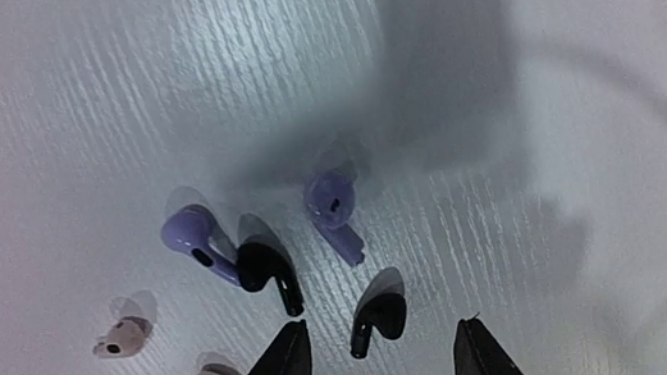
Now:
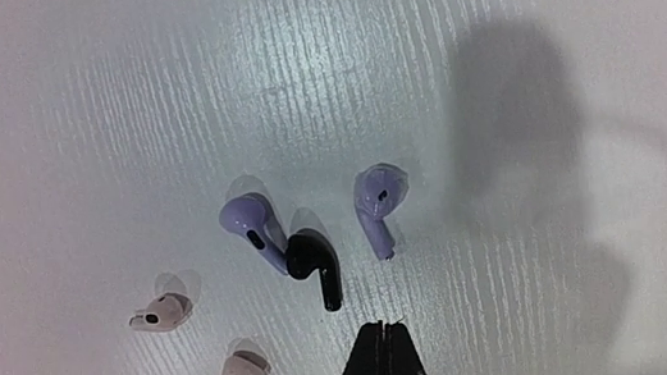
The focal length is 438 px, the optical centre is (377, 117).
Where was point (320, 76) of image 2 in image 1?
[246, 70]
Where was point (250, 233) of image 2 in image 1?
[195, 251]
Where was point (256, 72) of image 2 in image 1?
[176, 74]
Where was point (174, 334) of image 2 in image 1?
[140, 357]
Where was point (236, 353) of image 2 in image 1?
[205, 368]
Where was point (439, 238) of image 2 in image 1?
[396, 228]
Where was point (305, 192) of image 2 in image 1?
[247, 197]
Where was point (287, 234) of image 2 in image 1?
[235, 244]
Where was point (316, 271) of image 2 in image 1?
[272, 280]
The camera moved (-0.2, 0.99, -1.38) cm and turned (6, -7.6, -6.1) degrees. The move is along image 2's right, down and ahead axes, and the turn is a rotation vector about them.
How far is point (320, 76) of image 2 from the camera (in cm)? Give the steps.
Match in image 1: (246, 70)
Lens distortion: small
Corrected for the turn = (246, 70) rotated by (-6, 7.6, 6.1) degrees = (311, 107)
Parallax in y = 107 − 76 = 31 px
Pixels from centre = 107 − 117 = -10 px
Depth = (focal length × move down − pixels from centre × move ahead) / parallax = (438 × 0.99 − (-10) × (-1.38)) / 31 = (433.62 − 13.8) / 31 = 419.82 / 31 = 13.5 cm
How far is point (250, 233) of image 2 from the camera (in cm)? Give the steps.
Match in image 1: (195, 251)
Lens distortion: too large to triangulate
Depth by eye ≈ 13.5 cm
